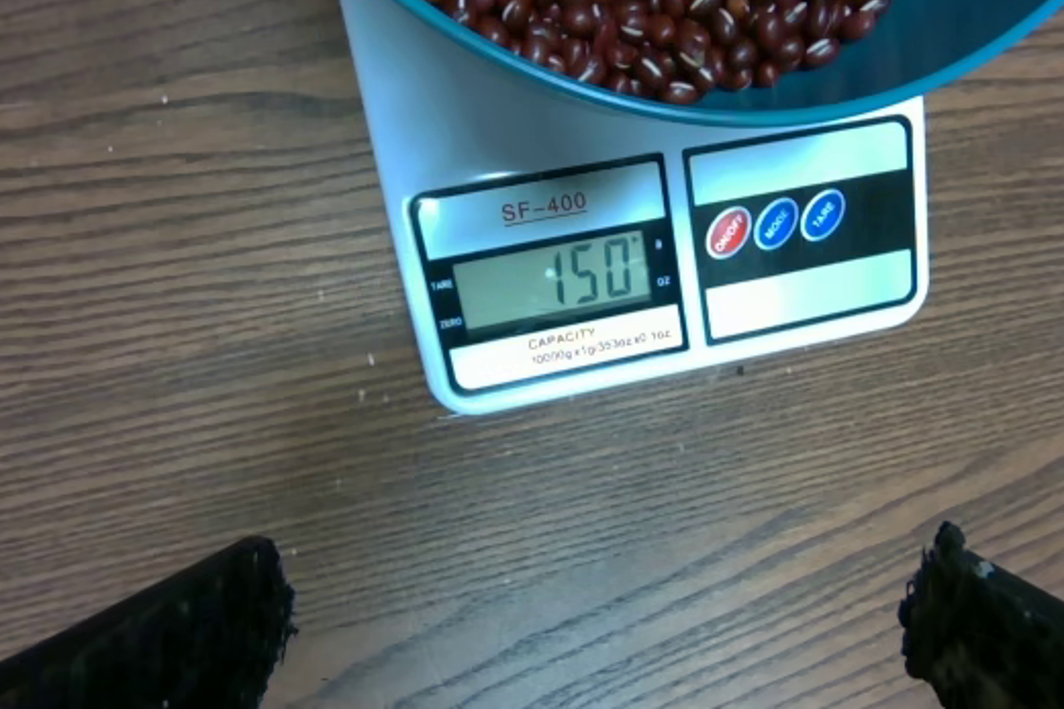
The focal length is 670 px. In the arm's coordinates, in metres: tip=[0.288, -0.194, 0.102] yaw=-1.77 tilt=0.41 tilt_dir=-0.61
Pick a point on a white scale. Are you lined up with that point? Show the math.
White scale: at (799, 299)
Where the gripper would land: (549, 421)
Gap right in the picture ~ 0.073 m
Gap up in the picture ~ 0.039 m
Picture right, in the arm's axes = (cos(yaw), sin(yaw)) = (cos(-1.77), sin(-1.77)) = (-0.198, -0.980)
Picture up, in the arm's axes = (-sin(yaw), cos(yaw)) = (0.980, -0.198)
Move = gap right * picture right + gap up * picture up = 0.073 * (-0.198, -0.980) + 0.039 * (0.980, -0.198) = (0.024, -0.079) m
Target = tip + move = (0.288, -0.194) + (0.024, -0.079) = (0.312, -0.273) m
Distance to move = sqrt(0.024**2 + (-0.079)**2) = 0.083 m
Lined up (within 0.02 m)? 0.083 >= 0.02, so no
